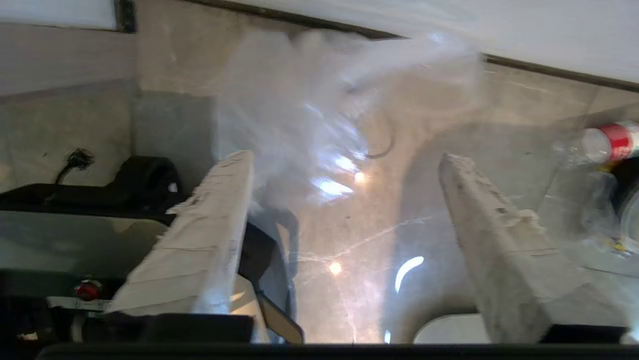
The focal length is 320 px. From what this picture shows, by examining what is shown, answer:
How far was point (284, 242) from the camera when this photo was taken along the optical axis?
68.7cm

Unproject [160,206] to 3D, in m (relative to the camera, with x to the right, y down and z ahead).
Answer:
(-0.219, 0.035, 0.441)

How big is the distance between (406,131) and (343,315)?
17.90 inches

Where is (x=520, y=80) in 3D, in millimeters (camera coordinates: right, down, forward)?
(344, -173, 553)

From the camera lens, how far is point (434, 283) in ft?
2.37

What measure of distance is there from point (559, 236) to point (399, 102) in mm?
456

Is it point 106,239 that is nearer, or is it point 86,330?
point 106,239

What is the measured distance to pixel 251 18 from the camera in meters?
0.52

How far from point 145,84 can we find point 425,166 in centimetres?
53.0

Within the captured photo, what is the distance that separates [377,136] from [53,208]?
0.50 meters

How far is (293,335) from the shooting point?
1.817 feet

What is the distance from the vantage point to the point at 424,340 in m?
0.77

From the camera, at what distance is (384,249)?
0.69m

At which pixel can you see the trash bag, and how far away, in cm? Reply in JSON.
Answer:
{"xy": [309, 115], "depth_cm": 55.7}

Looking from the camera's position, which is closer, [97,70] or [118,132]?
[97,70]

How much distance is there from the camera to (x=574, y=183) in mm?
633

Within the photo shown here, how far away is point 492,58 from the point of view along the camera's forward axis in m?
0.54

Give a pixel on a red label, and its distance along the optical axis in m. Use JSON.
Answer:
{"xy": [611, 139], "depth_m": 0.563}

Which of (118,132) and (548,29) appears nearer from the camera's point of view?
(548,29)
